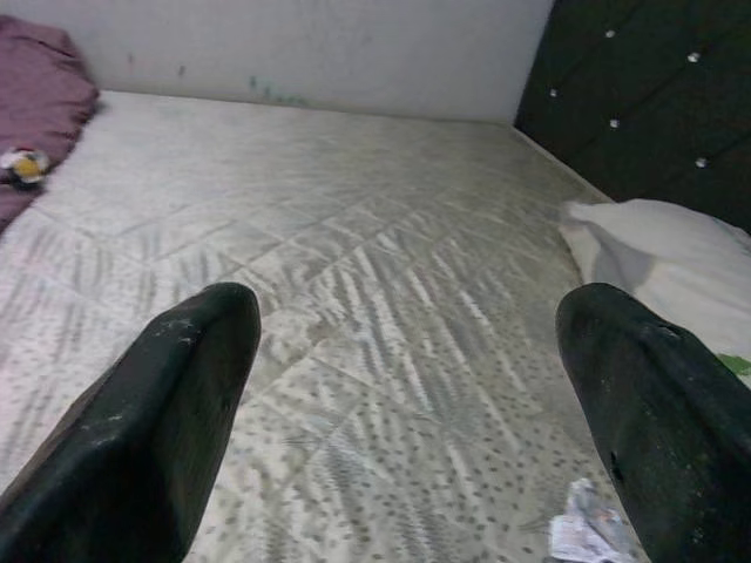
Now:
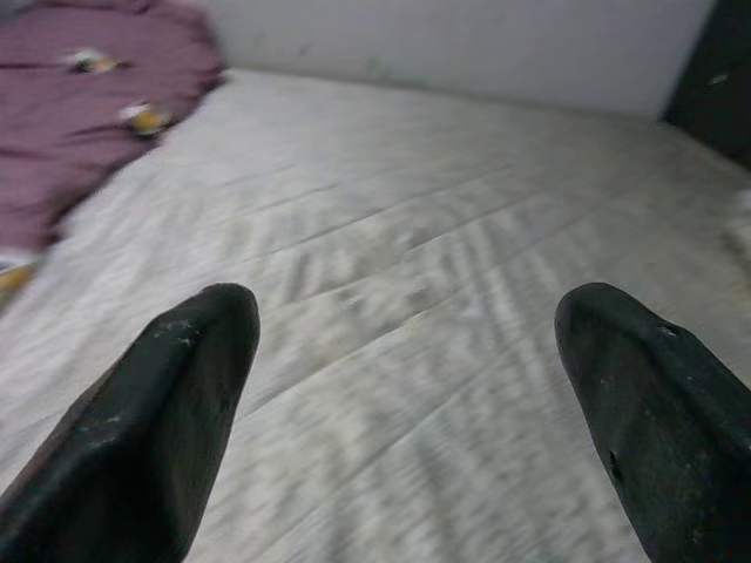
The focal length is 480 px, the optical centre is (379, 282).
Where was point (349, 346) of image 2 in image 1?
[263, 381]
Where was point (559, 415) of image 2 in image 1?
[433, 414]
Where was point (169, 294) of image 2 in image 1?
[92, 356]
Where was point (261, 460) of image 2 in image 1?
hidden
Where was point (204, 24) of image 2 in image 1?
[68, 45]
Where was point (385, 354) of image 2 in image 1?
[295, 384]
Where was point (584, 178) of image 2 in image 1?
[450, 192]
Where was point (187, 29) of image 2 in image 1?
[50, 54]
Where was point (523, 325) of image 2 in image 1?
[403, 341]
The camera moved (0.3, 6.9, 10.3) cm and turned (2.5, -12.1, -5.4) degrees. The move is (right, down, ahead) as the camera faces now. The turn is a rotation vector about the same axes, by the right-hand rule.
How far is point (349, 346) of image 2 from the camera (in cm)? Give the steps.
In image 1: (263, 381)
Lens distortion: small
With the camera's turn undone = (263, 381) rotated by (-2.5, 12.1, 5.4) degrees = (356, 393)
Disparity in y = 393 - 346 = 47 px
Pixels from centre = 393 - 282 = 111 px
Depth = (focal length * move down - pixels from centre * move ahead) / disparity = (480 * 6.9 - 111 * 10.3) / 47 = (3312 - 1143.3) / 47 = 2168.7 / 47 = 46.1 cm
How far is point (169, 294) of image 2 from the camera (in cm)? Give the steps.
In image 1: (92, 356)
Lens distortion: small
With the camera's turn undone = (92, 356) rotated by (-2.5, 12.1, 5.4) degrees = (209, 349)
Disparity in y = 349 - 294 = 55 px
Pixels from centre = 349 - 282 = 67 px
Depth = (focal length * move down - pixels from centre * move ahead) / disparity = (480 * 6.9 - 67 * 10.3) / 55 = (3312 - 690.1) / 55 = 2621.9 / 55 = 47.7 cm
